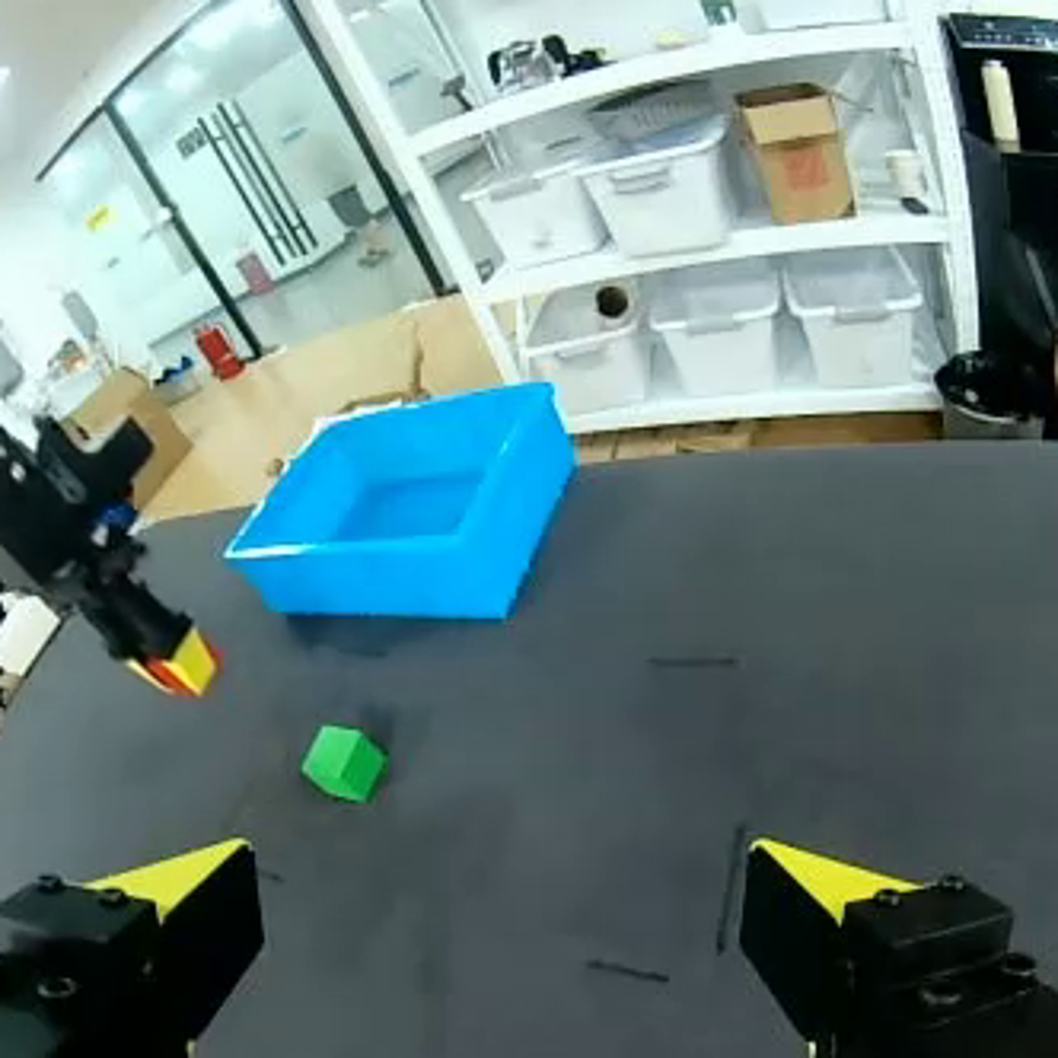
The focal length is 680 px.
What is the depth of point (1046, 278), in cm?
92.7
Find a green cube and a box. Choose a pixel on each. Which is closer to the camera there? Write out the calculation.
Green cube: at (339, 763), depth ≈ 35.0 cm
Box: at (403, 556), depth ≈ 39.7 cm
Compare the depths: 35.0 < 39.7
Answer: green cube
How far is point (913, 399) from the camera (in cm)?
127.1
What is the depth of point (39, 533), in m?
0.261
